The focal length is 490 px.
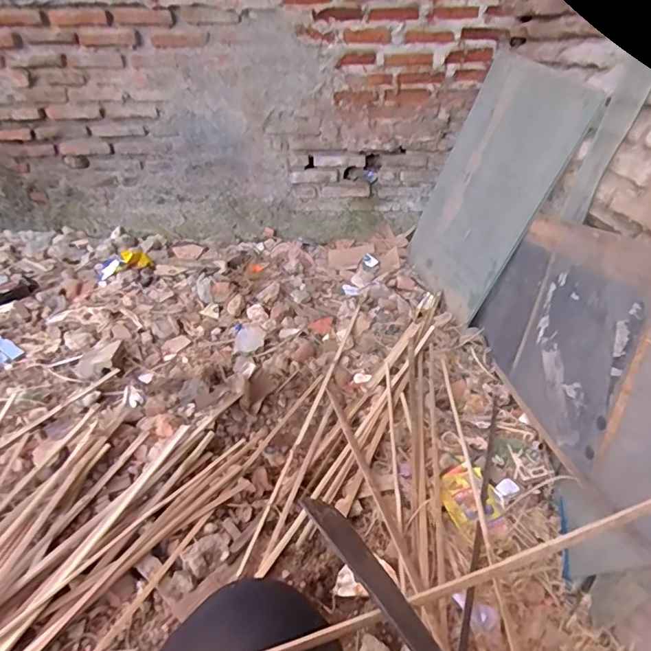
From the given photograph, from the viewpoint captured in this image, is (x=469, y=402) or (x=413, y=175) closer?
(x=469, y=402)

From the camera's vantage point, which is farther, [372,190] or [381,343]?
[372,190]

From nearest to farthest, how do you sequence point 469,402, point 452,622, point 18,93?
point 452,622 → point 469,402 → point 18,93

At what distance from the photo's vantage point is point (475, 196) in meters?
1.643

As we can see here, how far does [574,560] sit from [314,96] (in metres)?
1.719

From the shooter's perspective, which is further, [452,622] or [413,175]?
[413,175]

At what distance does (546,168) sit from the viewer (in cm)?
130.8

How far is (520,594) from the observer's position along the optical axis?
83.6 cm

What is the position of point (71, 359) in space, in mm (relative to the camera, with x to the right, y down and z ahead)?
(-737, 98, 1413)

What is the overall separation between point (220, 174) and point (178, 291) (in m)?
0.584

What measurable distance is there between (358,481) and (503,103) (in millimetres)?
1291

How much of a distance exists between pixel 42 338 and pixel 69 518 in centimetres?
77.7

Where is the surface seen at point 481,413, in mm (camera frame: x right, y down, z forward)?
(385, 217, 1200)

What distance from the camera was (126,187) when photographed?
2085mm

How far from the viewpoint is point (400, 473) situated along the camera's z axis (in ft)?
3.405

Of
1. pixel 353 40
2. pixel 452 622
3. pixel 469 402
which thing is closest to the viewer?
pixel 452 622

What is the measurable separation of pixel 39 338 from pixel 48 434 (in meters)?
0.488

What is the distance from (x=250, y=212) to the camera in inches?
82.82

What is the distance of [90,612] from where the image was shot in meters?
0.811

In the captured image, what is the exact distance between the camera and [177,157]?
2016mm

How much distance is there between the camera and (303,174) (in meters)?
2.022

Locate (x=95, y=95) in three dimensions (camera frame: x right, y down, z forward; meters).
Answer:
(-0.920, -0.920, 1.946)

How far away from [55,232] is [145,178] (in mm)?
449
